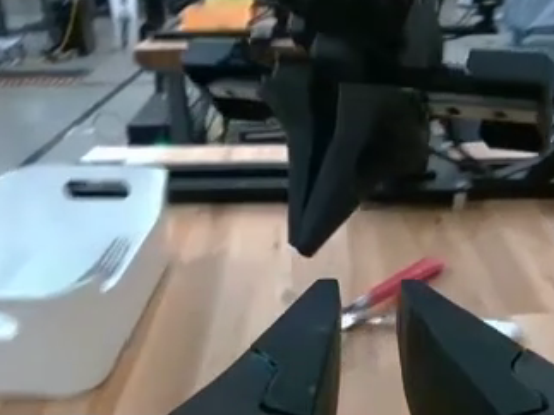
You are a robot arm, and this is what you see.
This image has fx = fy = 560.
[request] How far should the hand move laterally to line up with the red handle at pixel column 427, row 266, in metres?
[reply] Right by 0.077 m.
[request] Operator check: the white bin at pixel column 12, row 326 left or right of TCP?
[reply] Left.
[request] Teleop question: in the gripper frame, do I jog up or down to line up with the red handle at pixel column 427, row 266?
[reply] Down.
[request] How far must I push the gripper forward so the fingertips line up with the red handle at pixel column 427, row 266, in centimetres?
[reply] Approximately 32.7 cm.
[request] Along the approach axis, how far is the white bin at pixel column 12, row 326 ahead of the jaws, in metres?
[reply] Approximately 0.181 m.
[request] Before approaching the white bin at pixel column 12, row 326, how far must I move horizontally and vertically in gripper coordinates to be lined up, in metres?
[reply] Left by 0.191 m and down by 0.118 m.
